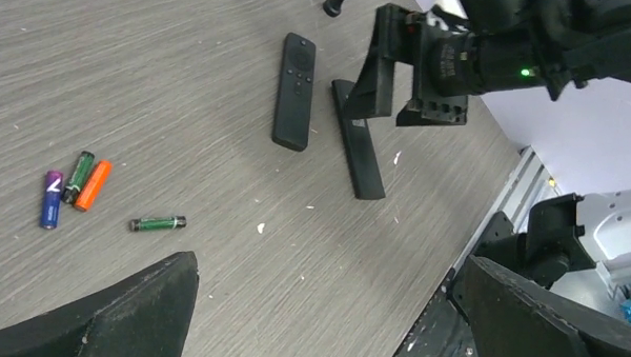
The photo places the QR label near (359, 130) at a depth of 21.7 in.
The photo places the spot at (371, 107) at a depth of 17.8 in.
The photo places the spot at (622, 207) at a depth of 17.9 in.
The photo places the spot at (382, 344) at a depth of 18.2 in.
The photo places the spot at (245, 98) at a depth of 19.2 in.
